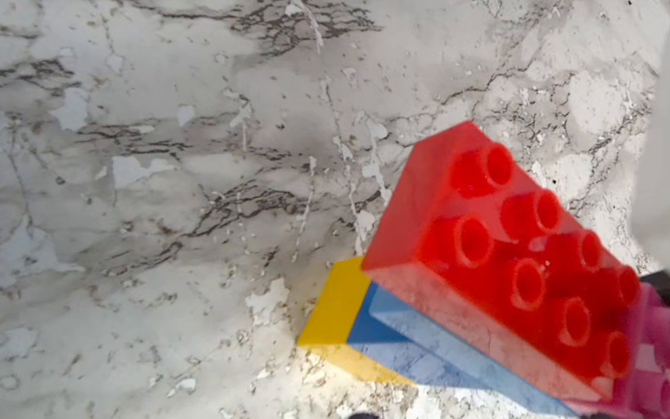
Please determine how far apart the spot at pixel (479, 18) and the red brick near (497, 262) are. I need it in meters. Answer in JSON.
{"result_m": 0.217}
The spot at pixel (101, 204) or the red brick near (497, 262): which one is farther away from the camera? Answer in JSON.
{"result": "spot at pixel (101, 204)"}
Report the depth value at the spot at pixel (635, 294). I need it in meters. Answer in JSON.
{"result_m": 0.109}
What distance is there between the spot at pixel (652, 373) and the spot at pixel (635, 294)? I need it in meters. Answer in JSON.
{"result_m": 0.018}
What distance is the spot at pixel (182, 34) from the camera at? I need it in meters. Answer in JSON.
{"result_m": 0.204}
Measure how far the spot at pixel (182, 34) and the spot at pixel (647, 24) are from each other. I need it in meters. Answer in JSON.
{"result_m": 0.364}
